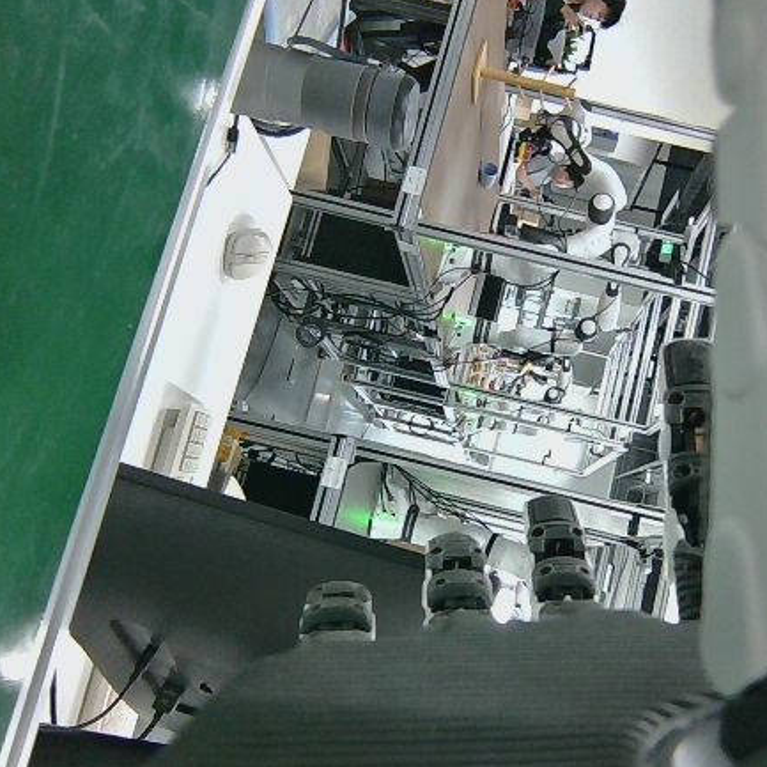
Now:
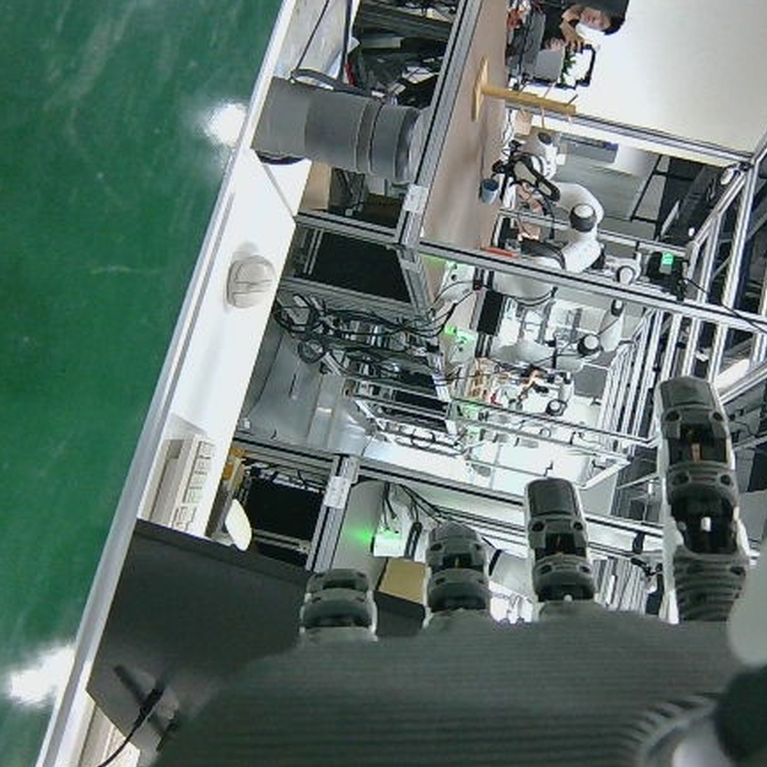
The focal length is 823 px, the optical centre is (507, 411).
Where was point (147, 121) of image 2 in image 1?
[138, 27]
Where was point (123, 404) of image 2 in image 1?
[114, 313]
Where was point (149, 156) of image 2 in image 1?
[140, 63]
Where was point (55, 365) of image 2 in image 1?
[47, 260]
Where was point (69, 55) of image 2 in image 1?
out of view
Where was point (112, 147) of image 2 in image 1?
[103, 47]
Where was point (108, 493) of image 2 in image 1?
[100, 401]
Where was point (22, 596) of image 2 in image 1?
[14, 489]
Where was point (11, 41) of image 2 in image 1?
out of view
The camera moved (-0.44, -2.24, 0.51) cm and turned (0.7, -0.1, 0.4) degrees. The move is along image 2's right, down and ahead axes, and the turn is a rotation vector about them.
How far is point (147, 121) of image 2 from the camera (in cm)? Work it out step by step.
Match in image 1: (138, 27)
Lens distortion: small
Corrected for the turn = (138, 27) rotated by (-0.7, 0.1, -0.4) degrees = (139, 42)
Disparity in y = 42 - 121 = -79 px
Pixels from centre = 42 - 411 = -369 px
Depth = (focal length × move down - pixels from centre × move ahead) / disparity = (823 × (-2.24) - (-369) × 0.51) / (-79) = (-1843.52 - (-188.19)) / (-79) = -1655.33 / (-79) = 21.0 cm
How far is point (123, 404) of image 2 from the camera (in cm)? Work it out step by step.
Match in image 1: (114, 313)
Lens distortion: small
Corrected for the turn = (114, 313) rotated by (-0.7, 0.1, -0.4) degrees = (116, 326)
Disparity in y = 326 - 404 = -78 px
Pixels from centre = 326 - 411 = -85 px
Depth = (focal length × move down - pixels from centre × move ahead) / disparity = (823 × (-2.24) - (-85) × 0.51) / (-78) = (-1843.52 - (-43.35)) / (-78) = -1800.17 / (-78) = 23.1 cm
